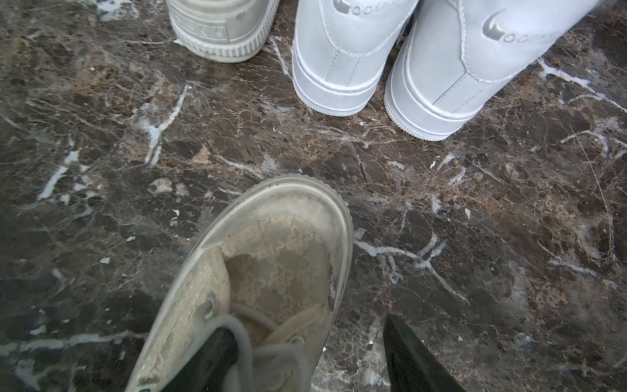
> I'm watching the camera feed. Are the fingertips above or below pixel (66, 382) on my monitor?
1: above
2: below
1: above
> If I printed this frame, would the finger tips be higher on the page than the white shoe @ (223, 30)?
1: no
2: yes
1: no
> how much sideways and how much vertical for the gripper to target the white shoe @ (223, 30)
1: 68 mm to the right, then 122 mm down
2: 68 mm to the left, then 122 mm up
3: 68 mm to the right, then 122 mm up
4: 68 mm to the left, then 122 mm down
2: 68 mm to the left, then 122 mm up
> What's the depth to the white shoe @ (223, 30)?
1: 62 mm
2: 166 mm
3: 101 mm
2: 166 mm
